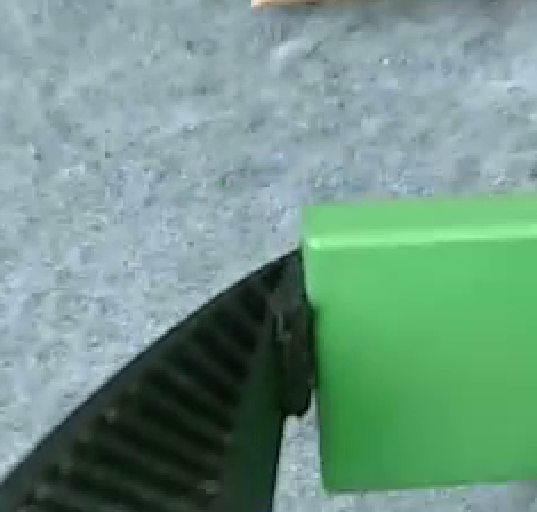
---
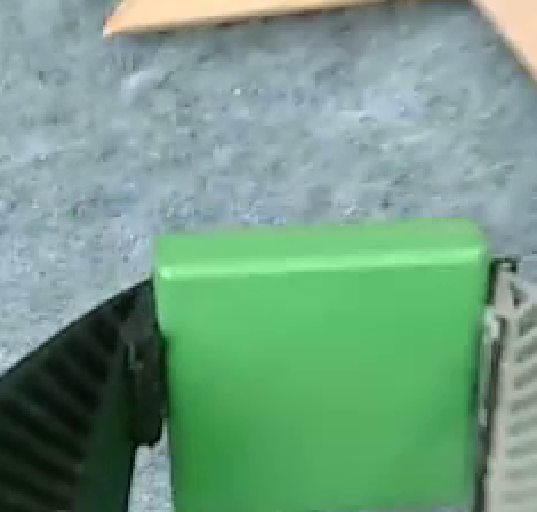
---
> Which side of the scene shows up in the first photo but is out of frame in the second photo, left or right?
Left
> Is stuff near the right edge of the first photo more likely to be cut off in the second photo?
No
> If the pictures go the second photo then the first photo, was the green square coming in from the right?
No
